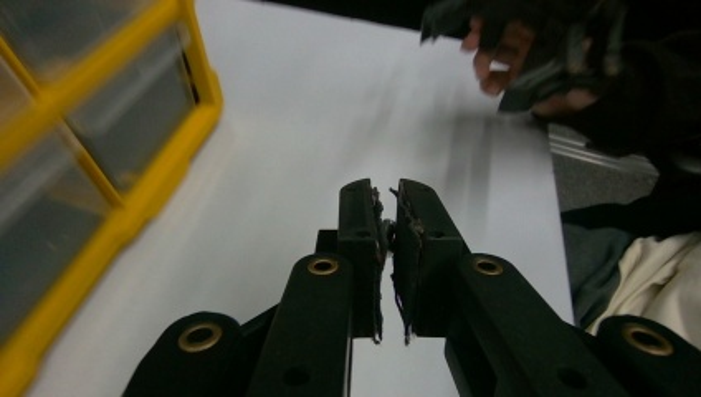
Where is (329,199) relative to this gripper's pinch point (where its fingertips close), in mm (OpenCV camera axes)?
(-27, -7, 191)

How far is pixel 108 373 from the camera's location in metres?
0.213

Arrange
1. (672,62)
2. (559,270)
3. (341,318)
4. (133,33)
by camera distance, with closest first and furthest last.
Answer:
(341,318) → (133,33) → (559,270) → (672,62)

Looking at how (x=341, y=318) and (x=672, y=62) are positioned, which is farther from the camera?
(x=672, y=62)

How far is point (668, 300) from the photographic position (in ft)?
1.019

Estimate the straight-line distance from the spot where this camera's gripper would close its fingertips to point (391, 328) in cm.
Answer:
15.4

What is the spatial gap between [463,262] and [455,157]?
0.288 m

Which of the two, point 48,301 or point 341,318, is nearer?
point 341,318

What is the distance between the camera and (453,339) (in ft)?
0.249

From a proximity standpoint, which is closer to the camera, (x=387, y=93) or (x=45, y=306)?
(x=45, y=306)

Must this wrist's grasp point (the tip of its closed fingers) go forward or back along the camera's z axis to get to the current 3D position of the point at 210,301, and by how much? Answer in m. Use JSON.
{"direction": "forward", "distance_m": 0.131}

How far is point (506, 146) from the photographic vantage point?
1.183ft

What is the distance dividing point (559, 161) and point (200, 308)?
56.80 inches

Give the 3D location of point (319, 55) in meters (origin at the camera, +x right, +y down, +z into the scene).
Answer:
(-0.037, -0.172, 0.429)

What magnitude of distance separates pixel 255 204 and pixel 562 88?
237 mm

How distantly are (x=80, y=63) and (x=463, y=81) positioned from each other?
365 mm

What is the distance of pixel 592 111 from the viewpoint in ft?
1.082

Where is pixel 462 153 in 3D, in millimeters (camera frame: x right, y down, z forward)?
(109, -45, 350)

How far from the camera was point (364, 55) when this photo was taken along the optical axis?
17.16 inches

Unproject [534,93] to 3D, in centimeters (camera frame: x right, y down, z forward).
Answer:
(11.6, -6.6, 22.4)

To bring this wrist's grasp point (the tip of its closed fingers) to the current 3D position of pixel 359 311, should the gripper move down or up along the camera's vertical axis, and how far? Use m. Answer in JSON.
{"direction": "down", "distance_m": 0.018}

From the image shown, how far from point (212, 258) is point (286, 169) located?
0.101 m

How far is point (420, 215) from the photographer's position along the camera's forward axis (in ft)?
0.276

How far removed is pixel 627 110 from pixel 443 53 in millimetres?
213

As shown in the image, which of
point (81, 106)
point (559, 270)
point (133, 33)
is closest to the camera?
point (81, 106)

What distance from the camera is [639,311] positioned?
0.323 m

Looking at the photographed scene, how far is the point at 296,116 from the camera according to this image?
362 millimetres
